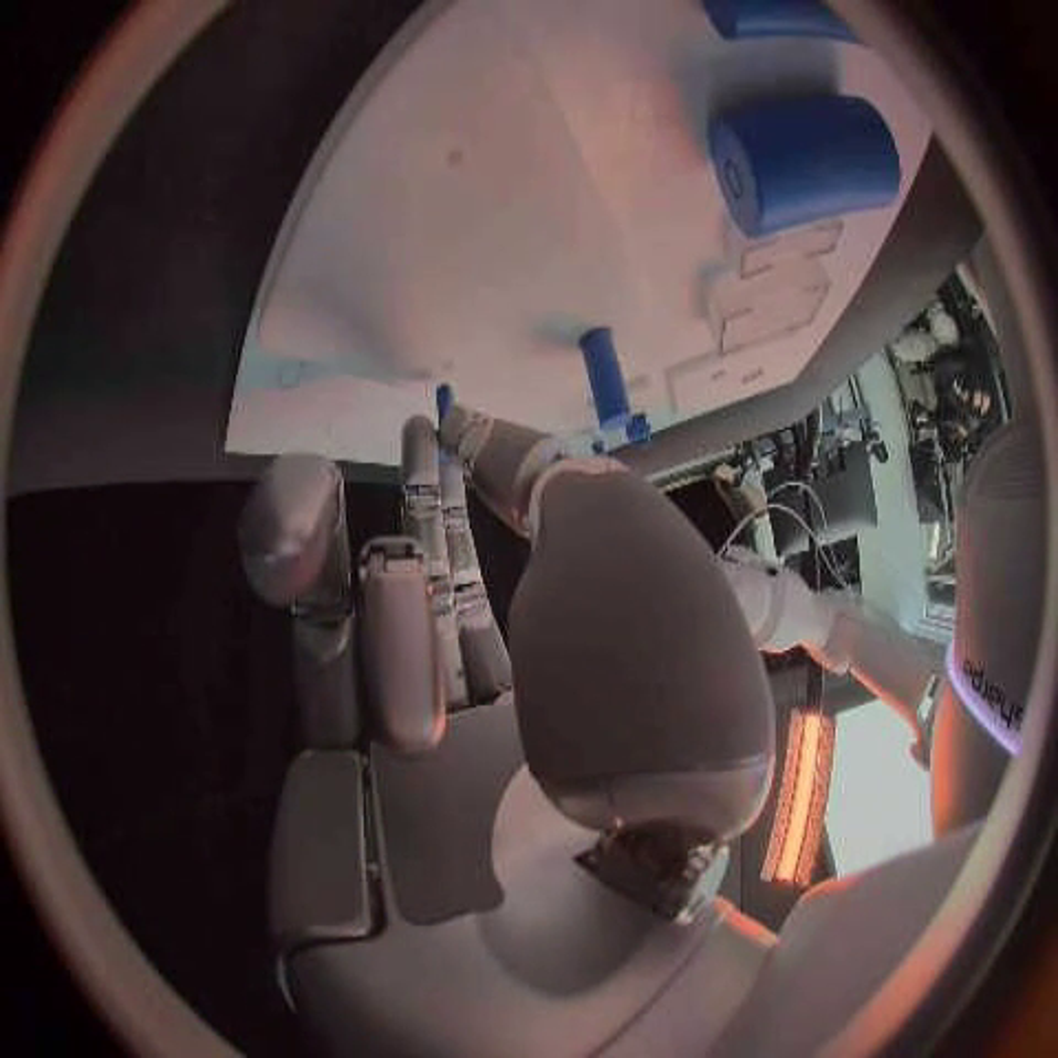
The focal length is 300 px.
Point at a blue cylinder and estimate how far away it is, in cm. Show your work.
Pixel: (600, 358)
Endpoints: (593, 329), (616, 423)
Size in pixels = sqrt((616 - 593)^2 + (423 - 329)^2) = 97 px
Actual size: about 4.0 cm
Depth = focal length * actual size / size in pixels = 300 * 4.0 / 97 = 12.4 cm
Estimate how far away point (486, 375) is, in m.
0.17
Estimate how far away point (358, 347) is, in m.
0.11
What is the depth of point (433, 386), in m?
0.16
